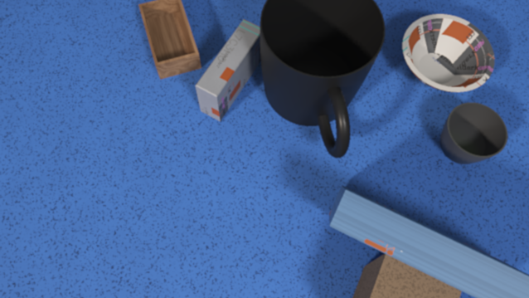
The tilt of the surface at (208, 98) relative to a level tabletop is 90 degrees.
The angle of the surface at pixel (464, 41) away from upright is 33 degrees.
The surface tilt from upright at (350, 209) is 69 degrees.
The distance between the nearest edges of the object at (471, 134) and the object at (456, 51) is 11 mm.
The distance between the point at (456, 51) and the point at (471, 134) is 81 mm.
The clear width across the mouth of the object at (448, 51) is 71 mm.
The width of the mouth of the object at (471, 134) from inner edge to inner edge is 46 mm.
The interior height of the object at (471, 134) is 27 mm.
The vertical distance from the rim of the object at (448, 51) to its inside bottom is 29 mm.
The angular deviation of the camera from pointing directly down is 21 degrees.
